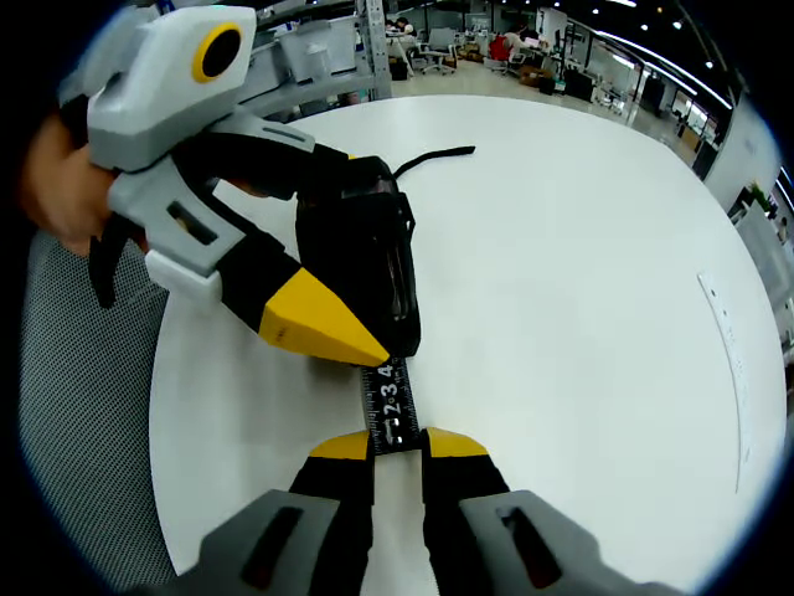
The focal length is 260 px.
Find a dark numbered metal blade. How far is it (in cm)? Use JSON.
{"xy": [390, 410], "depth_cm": 11.4}
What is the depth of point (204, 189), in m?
0.073
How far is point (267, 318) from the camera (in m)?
0.078
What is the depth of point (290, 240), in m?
0.193
